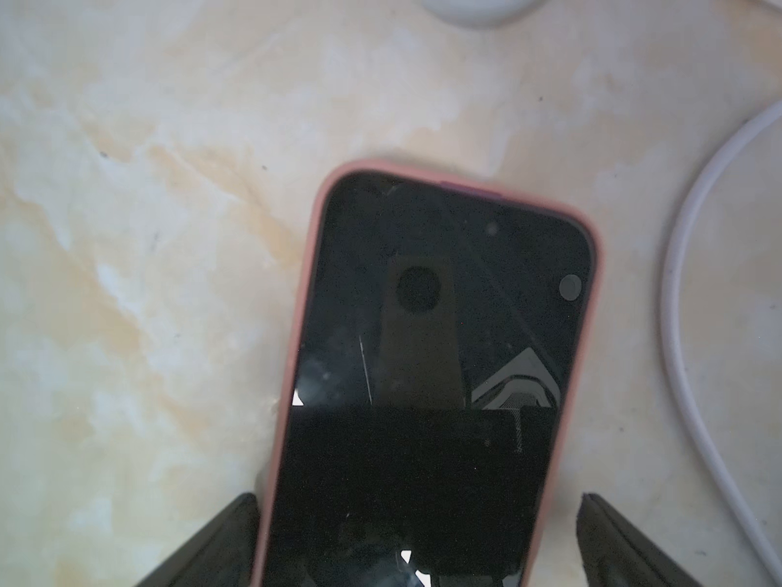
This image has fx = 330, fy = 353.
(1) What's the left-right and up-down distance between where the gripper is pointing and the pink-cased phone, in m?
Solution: I'd say 0.013 metres right and 0.076 metres up.
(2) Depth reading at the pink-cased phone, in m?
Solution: Approximately 0.087 metres.
